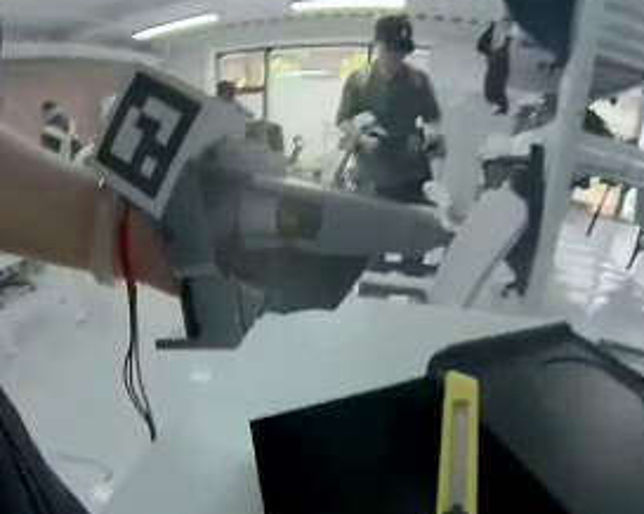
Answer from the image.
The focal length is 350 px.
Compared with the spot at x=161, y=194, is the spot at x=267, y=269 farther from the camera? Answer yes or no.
yes
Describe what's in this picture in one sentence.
An arm wearing a grey device with a black-and-white marker reaches over a white table holding black items and a yellow-edged tool, with a person in a cap standing in the bright room behind.
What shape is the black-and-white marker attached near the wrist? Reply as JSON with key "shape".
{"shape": "square"}
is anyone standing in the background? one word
Yes
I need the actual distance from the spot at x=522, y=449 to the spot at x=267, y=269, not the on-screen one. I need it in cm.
17.5 cm
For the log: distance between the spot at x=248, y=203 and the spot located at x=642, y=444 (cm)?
25.1 cm
